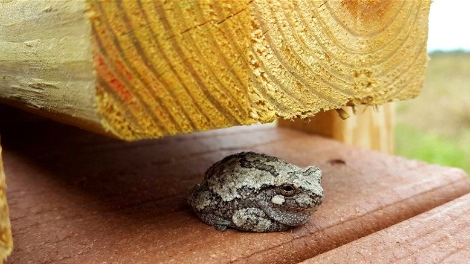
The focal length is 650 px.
**What depth would a depth sensor at the camera report for the gray treefrog? (in cm)**
18.6 cm

**Give me the range from the camera to the spot at (185, 32). (in cm)**
15.2 cm

**So how far away from us is the spot at (102, 249) in this picture? (in cm)**
17.5 cm

**Determine whether the spot at (340, 63) is located at a distance greater than 8.4 cm from the camera. Write 1 for yes and 0 for no.**
1

**Please compute the straight-line distance between the gray treefrog at (257, 194) and the spot at (340, 63). (in cm)**
4.3 cm

**How far is the spot at (102, 249) away from the spot at (283, 67)? (in cm)**
6.8 cm

